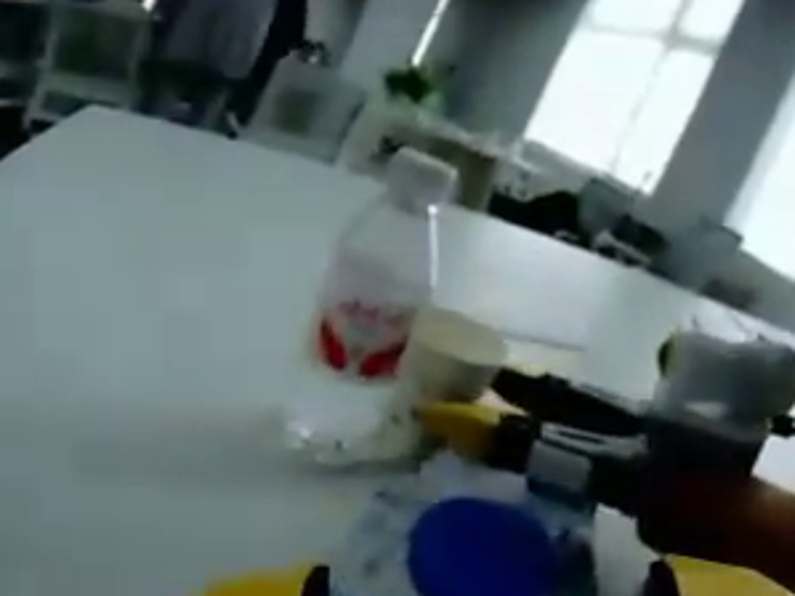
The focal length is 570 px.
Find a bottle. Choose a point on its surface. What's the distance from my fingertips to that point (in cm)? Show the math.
Where the fingertips would meet: at (461, 546), depth ≈ 12.4 cm
Bottle: at (378, 283), depth ≈ 27.1 cm
Ahead = object depth - fingertip depth = 27.1 - 12.4 = 14.7 cm
Right of the fingertips ≈ -4.3 cm
Down from the fingertips ≈ -7.2 cm
Straight-line distance = √(ahead² + right² + down²) = √(14.7² + (-4.3)² + (-7.2)²) = 16.9 cm
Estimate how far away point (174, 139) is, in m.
0.791
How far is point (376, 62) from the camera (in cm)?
508.3
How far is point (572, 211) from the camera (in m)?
2.812
